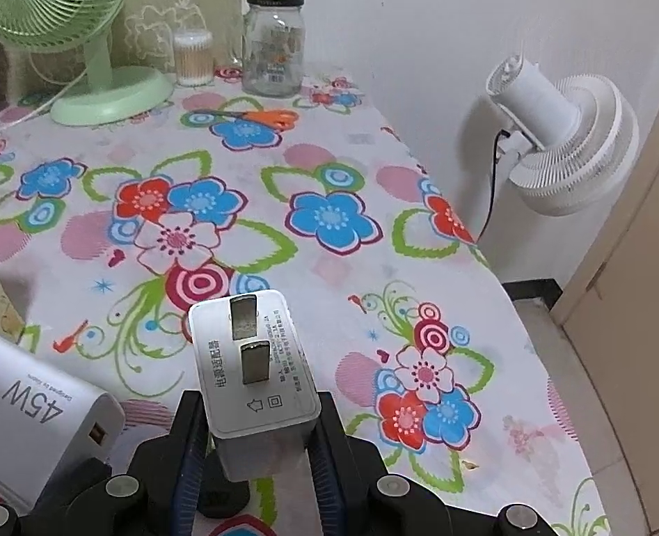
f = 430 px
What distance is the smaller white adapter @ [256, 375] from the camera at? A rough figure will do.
97 mm
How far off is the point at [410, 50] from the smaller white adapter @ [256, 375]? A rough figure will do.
726 mm
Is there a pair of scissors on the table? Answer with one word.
Yes
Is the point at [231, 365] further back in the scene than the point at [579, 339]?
no
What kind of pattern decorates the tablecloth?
Colorful flowers with leaves and swirls
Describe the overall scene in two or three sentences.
A black gripper holds a white plug with two flat metal prongs above a table covered in a bright floral cloth. Another white block lies at the left, while a green fan, a container of cotton swabs, a glass jar and orange-handled scissors sit toward the back. A white fan stands beyond the table near a pale wall.
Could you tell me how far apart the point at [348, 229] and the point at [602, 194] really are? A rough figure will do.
490 mm
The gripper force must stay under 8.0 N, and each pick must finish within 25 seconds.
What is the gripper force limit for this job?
8.0 N
